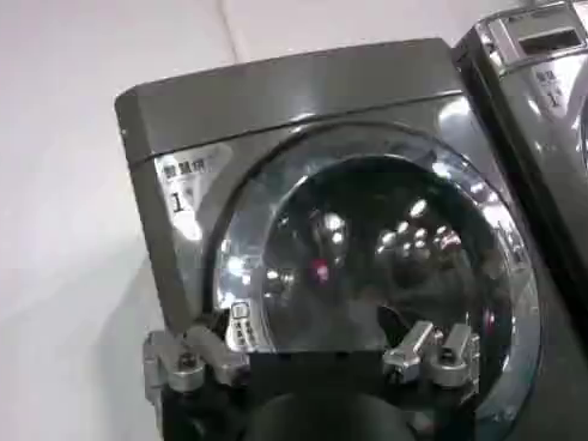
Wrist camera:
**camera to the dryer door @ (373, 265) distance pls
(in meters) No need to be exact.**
Roughly 0.67 meters

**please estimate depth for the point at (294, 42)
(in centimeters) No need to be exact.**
Roughly 170 centimeters

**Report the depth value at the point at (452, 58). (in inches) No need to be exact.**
Roughly 31 inches

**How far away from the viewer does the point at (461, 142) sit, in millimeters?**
Roughly 727 millimeters

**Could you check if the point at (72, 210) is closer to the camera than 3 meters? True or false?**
True

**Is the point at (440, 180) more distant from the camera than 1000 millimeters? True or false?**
False

